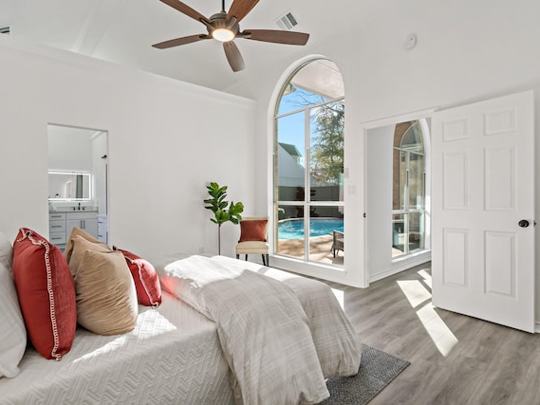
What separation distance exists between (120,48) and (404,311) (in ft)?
17.2

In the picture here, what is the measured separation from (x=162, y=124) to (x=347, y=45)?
275 cm

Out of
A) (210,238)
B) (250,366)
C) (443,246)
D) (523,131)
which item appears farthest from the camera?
(210,238)

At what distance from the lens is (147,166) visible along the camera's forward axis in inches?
167

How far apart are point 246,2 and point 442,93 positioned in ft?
7.26

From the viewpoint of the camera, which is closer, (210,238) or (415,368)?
(415,368)

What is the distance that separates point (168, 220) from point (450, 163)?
3.60 meters

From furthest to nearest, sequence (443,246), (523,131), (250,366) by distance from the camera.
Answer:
(443,246) → (523,131) → (250,366)

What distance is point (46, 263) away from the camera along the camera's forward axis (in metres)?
1.19

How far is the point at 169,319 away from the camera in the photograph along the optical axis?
1.54m

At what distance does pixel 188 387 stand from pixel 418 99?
3476mm

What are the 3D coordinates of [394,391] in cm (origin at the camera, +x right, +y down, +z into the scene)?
(73, 111, 182)

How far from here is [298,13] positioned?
13.2ft

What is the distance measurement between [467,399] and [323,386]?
2.96 ft

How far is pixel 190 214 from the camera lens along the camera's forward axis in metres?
4.71

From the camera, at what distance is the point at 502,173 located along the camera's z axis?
9.03 ft

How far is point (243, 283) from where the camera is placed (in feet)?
5.56

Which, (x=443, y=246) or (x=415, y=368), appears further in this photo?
(x=443, y=246)

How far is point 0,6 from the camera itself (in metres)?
3.56

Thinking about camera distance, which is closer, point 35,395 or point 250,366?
point 35,395

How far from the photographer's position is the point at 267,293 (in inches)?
63.6

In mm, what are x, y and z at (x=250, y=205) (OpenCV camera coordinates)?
(-354, 49, 5498)

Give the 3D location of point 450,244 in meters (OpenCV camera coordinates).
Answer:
(1.82, 0.42, 3.13)
